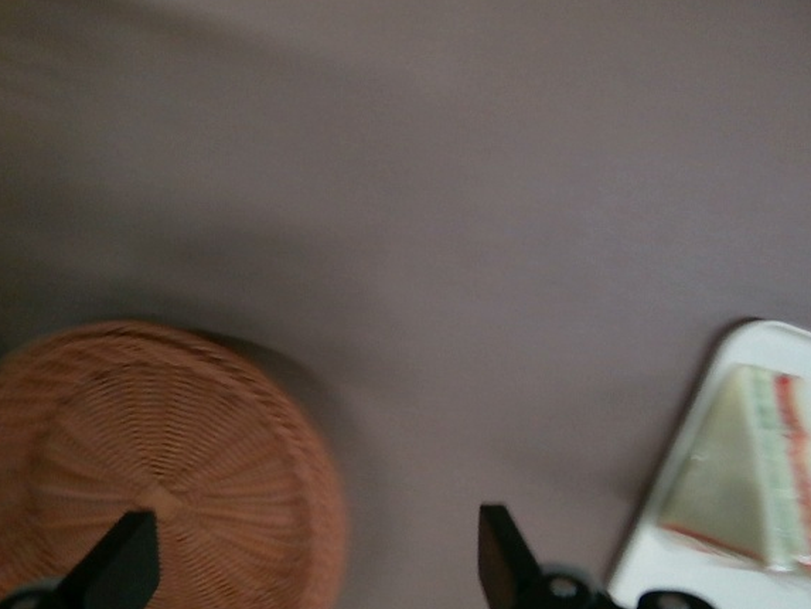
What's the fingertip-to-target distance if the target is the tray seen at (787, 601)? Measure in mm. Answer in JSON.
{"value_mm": 450}

